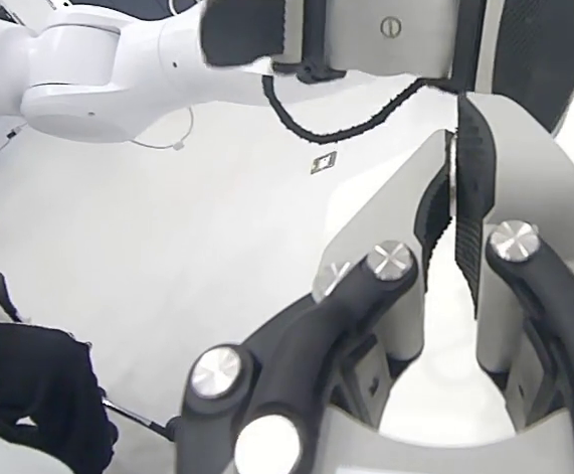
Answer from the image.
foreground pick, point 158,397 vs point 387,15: point 387,15
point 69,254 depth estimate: 11 feet
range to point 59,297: 10 feet
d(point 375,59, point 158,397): 6 feet
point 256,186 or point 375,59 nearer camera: point 375,59
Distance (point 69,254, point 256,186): 4 feet
